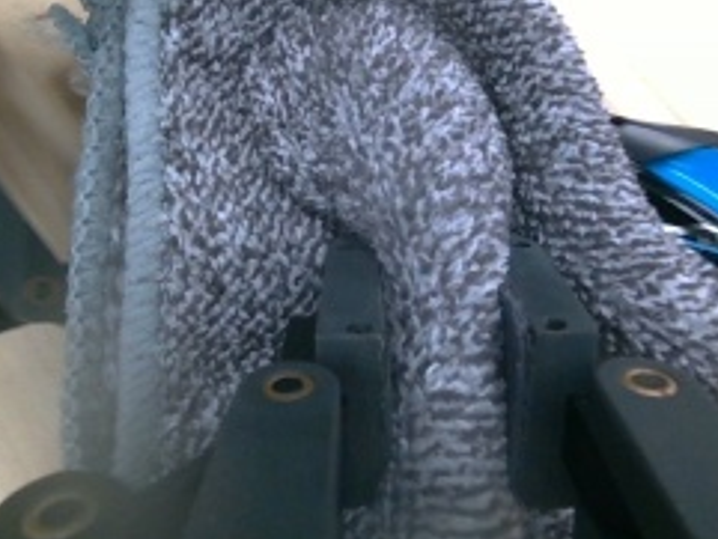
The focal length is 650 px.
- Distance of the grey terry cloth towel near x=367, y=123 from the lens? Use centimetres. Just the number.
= 8.5
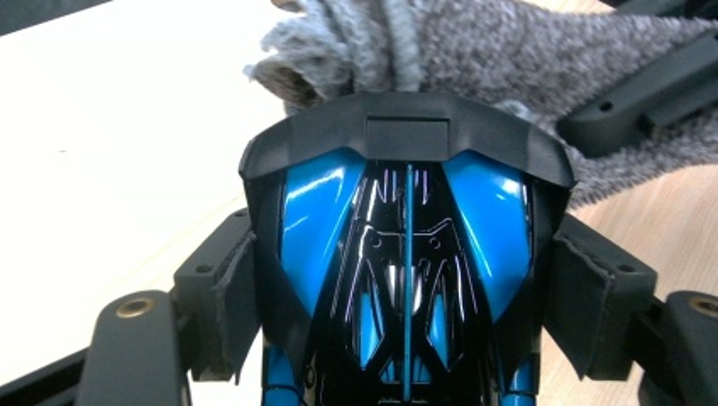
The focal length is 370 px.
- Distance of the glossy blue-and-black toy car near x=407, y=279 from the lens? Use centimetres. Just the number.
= 7.8
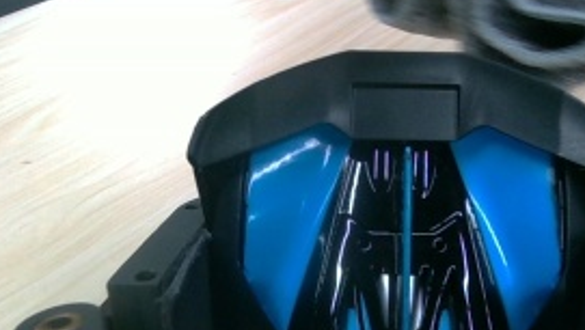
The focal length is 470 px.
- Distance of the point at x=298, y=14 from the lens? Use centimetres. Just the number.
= 35.1
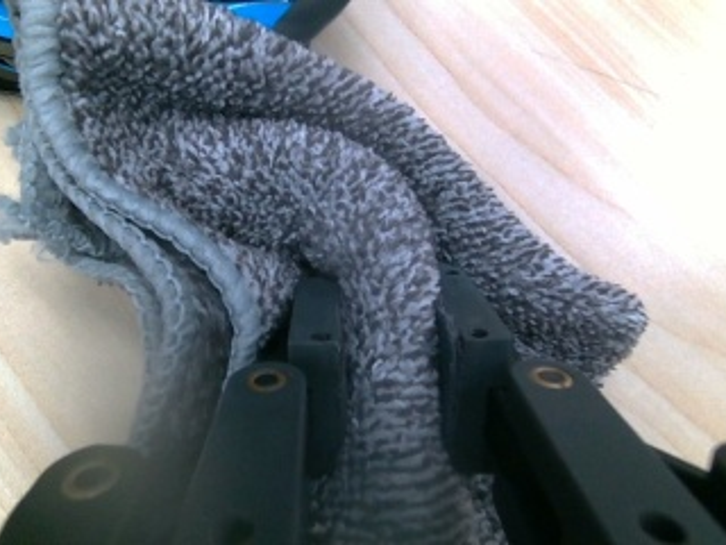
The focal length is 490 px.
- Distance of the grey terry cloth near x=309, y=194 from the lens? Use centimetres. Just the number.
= 8.0
